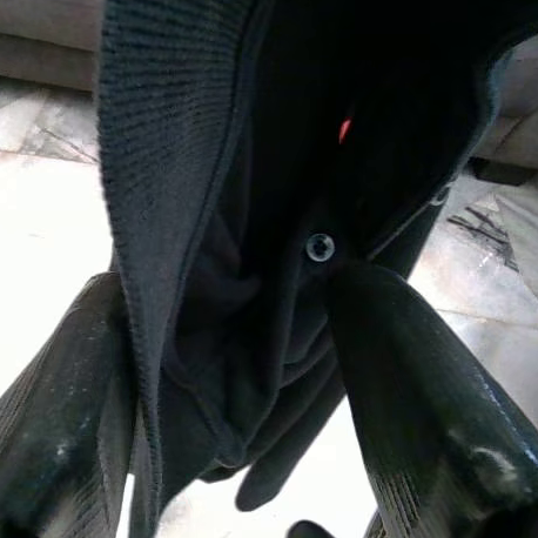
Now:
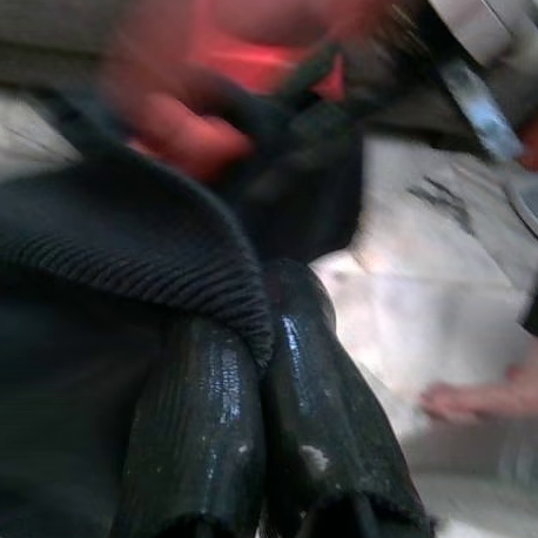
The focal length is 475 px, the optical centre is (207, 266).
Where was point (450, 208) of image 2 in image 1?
[492, 241]
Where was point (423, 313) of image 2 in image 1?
hidden
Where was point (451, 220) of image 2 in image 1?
[493, 253]
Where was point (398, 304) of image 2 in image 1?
hidden
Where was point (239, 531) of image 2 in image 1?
on the gripper
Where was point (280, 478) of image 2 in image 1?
on the gripper
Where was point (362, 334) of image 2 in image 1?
hidden
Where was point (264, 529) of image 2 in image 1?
on the gripper
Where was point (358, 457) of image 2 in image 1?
on the gripper
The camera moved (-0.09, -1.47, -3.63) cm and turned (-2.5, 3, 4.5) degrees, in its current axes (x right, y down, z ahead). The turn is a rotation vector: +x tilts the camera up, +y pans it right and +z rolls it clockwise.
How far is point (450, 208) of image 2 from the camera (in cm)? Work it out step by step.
In image 1: (492, 241)
Lens distortion: small
Corrected for the turn = (492, 241) rotated by (2.5, -3, -4.5) degrees = (457, 200)
Parallax in y = 200 - 208 = -8 px, too small to triangulate
Depth ≈ 123.9 cm
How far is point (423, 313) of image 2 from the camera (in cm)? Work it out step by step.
In image 1: hidden, so can't triangulate
Depth ≈ 103.1 cm
